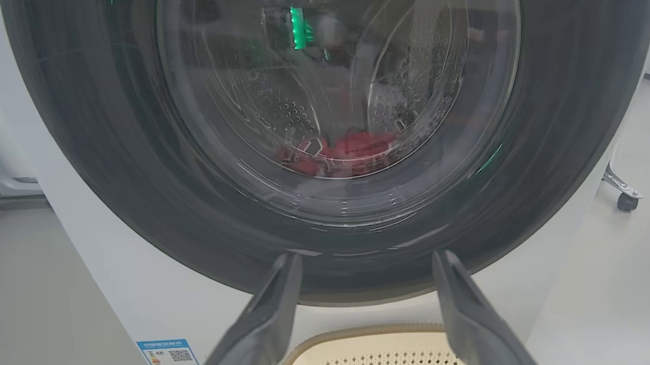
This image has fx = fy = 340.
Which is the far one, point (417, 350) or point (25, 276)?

Point (25, 276).

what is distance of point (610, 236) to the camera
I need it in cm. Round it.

77 centimetres.

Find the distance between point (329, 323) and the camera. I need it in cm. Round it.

42 centimetres.

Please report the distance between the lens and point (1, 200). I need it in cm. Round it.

100 centimetres.

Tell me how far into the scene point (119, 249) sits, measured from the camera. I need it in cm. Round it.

37 centimetres.

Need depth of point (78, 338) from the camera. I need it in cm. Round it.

60 centimetres.

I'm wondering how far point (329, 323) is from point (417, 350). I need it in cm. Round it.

12 centimetres.

